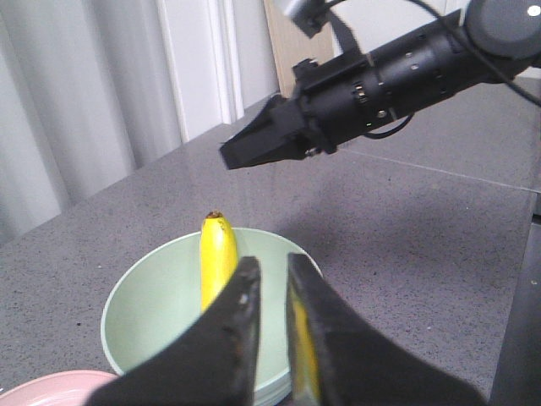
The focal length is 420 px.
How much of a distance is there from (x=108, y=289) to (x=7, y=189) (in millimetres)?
251

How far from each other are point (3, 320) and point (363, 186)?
522 millimetres

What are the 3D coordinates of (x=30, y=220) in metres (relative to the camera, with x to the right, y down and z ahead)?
(-0.379, 0.054, 0.664)

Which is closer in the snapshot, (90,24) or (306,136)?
(306,136)

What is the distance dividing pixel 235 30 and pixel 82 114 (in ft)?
1.213

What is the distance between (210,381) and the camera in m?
0.066

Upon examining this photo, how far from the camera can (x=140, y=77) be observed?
2.483 feet

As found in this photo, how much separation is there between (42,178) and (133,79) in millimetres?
228

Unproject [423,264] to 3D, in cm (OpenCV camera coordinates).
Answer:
(19.0, 9.8, 52.5)

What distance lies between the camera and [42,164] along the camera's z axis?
65.4cm

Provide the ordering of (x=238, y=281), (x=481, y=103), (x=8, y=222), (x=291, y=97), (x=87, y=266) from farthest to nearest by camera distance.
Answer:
1. (x=481, y=103)
2. (x=8, y=222)
3. (x=87, y=266)
4. (x=291, y=97)
5. (x=238, y=281)

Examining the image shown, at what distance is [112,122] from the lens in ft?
2.414

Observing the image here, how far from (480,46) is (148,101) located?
63.5cm

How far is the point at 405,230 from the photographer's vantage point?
583mm

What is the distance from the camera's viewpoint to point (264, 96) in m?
1.029

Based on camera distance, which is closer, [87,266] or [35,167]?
[87,266]

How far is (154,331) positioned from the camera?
7.4cm

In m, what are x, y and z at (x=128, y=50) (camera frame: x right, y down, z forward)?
(-0.246, -0.233, 0.721)

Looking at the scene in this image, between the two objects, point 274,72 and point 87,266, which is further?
point 274,72

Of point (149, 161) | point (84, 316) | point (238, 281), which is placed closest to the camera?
point (238, 281)

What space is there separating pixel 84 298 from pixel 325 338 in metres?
0.495

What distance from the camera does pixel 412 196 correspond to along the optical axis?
65.4cm

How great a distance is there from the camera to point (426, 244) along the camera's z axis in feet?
1.827
